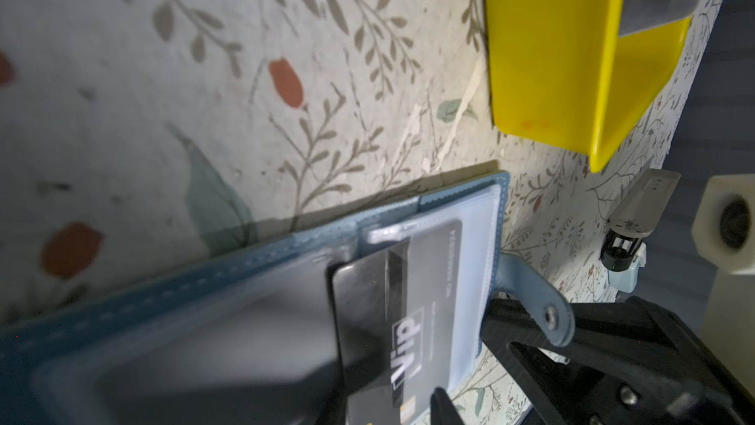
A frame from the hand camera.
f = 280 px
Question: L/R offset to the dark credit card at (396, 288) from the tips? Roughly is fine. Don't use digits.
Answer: right four millimetres

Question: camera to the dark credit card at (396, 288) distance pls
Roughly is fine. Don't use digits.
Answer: ninety-five millimetres

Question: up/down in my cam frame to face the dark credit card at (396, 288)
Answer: up

